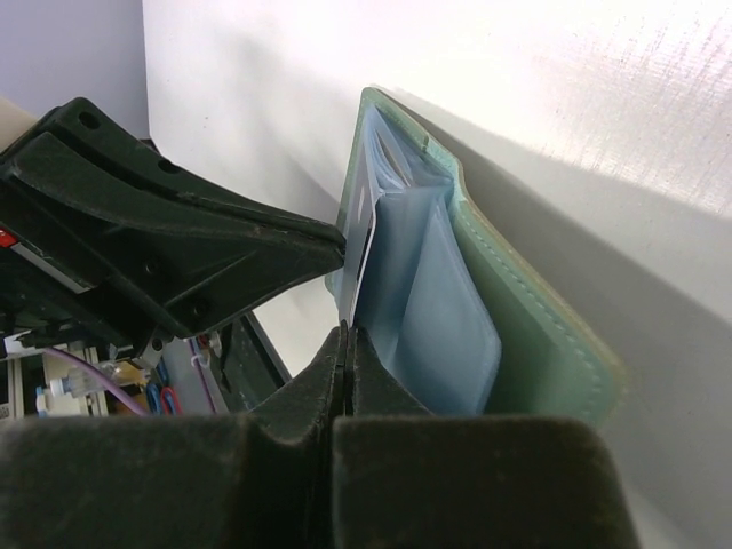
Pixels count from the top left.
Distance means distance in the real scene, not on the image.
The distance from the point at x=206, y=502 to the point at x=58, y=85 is seventy centimetres.
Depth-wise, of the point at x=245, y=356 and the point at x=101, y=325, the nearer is the point at x=101, y=325.
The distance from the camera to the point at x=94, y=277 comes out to seventeen centimetres.
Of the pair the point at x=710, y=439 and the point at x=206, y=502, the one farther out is the point at x=710, y=439.
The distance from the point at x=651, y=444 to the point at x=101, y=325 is twenty centimetres.
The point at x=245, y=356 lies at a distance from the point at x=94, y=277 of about twenty-three centimetres.
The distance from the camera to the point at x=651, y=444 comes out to eleven centimetres.
